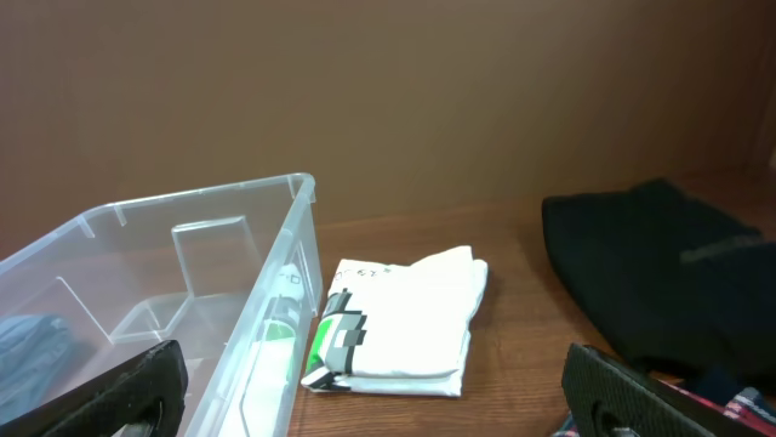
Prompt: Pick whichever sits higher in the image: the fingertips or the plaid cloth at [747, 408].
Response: In the image, the fingertips appear higher than the plaid cloth at [747, 408].

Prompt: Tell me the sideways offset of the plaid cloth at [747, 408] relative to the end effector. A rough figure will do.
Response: Something like 20 centimetres right.

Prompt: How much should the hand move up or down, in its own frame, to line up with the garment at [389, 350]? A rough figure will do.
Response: It's 16 centimetres down.

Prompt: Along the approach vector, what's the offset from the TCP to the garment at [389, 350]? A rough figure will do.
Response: Roughly 17 centimetres.

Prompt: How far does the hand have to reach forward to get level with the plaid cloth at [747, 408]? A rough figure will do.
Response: I'd say 8 centimetres.

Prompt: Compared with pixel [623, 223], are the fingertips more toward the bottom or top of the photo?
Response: The fingertips are closer to the bottom edge than pixel [623, 223].

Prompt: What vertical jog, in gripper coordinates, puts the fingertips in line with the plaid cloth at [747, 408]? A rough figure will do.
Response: Shift 12 centimetres down.

